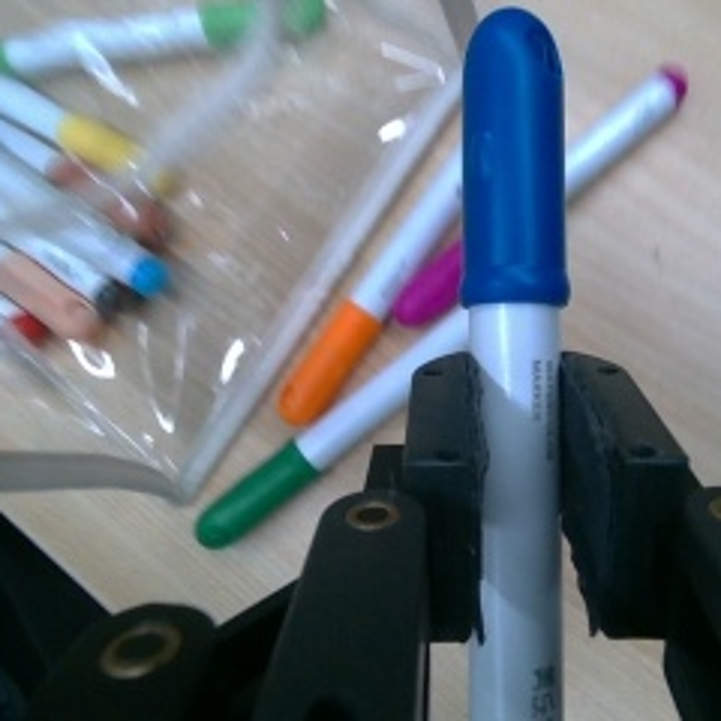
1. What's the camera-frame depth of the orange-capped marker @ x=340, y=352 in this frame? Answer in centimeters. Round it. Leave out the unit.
23
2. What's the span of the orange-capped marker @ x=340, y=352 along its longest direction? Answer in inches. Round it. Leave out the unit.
2
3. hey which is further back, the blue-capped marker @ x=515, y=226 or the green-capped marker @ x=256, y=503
green-capped marker
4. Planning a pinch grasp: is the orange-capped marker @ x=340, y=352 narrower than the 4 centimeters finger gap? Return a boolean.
true
